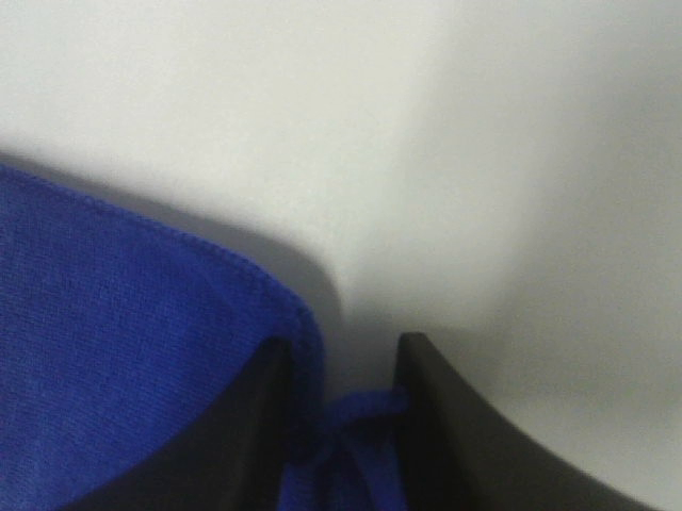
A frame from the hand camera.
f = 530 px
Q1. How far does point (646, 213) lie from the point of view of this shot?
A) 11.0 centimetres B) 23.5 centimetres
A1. A

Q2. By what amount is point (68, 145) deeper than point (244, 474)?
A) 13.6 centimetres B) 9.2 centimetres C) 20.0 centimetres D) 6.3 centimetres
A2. D

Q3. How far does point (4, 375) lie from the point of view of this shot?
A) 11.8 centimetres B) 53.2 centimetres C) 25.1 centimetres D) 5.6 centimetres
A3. A

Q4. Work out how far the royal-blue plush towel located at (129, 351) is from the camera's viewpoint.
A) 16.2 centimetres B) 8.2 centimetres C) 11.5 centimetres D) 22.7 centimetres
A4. C

